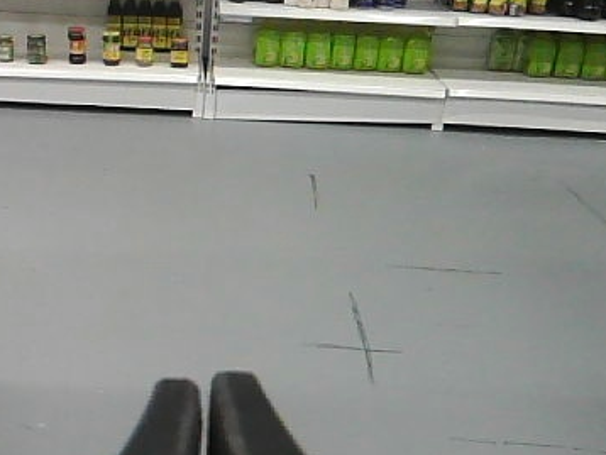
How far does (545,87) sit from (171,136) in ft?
4.927

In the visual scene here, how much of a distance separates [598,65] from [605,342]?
1.851 m

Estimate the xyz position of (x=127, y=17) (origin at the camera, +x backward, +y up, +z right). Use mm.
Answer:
(-3288, 839, -697)

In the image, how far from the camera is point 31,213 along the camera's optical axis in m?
2.305

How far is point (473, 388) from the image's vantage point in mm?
1775

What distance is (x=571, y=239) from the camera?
2.518 metres

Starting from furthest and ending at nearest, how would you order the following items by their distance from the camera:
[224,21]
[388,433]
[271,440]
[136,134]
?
[224,21]
[136,134]
[388,433]
[271,440]

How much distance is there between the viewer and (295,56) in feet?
11.022

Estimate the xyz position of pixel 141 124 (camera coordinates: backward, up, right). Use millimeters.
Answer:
(-3089, 387, -604)

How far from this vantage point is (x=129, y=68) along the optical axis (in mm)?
3217

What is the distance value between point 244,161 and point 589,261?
110.8cm

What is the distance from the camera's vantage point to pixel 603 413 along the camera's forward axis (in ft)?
5.755

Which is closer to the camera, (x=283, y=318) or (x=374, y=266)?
(x=283, y=318)

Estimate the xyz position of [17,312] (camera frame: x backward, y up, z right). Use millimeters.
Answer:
(-1831, -191, -640)

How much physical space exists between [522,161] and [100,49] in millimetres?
1706

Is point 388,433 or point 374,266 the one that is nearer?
point 388,433

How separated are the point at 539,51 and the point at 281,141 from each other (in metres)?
1.175

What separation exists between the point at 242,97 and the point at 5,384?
6.074 ft

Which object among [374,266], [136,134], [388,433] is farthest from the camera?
[136,134]

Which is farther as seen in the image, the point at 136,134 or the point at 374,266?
the point at 136,134

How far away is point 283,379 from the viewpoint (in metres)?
1.721

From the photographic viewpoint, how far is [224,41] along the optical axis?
3.504 meters

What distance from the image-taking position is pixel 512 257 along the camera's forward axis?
236.8 cm
